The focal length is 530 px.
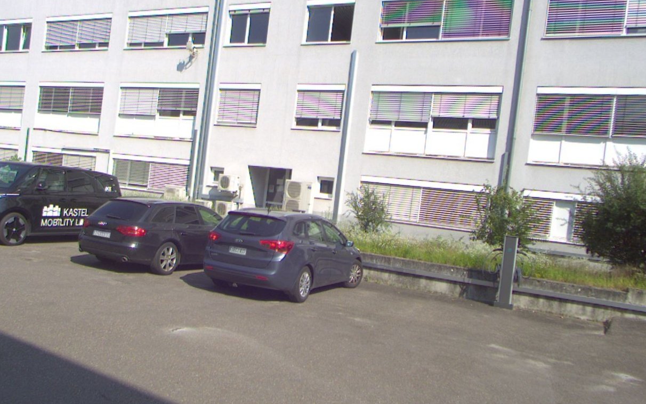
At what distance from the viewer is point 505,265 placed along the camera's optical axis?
37.2 ft

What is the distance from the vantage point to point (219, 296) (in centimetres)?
847

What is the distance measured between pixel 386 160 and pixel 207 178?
23.9 ft

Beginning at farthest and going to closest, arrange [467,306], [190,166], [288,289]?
[190,166] > [467,306] > [288,289]

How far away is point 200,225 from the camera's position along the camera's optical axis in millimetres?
10902

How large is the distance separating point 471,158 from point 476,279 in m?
6.54

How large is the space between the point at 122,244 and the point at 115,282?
992 millimetres

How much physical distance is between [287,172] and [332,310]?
13.4 metres

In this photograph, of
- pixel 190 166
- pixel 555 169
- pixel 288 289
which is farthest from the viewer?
pixel 190 166

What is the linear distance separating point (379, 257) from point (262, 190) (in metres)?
9.85

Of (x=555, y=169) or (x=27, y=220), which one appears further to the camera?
(x=555, y=169)

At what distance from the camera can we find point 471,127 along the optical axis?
17.7 meters

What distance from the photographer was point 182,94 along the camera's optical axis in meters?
21.8

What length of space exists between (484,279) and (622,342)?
3.22 meters

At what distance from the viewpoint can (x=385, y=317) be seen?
851 cm

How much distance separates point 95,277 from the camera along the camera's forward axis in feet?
28.6

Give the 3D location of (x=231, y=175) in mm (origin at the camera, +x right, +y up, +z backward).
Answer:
(-3650, 1021, -20602)

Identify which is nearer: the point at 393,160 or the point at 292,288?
the point at 292,288

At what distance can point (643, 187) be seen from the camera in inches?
463

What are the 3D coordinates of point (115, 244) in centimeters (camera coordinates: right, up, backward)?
(-381, -75, -933)

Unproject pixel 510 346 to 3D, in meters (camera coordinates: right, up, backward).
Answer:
(2.64, -1.98, -7.69)

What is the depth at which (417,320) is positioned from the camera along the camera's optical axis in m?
8.63
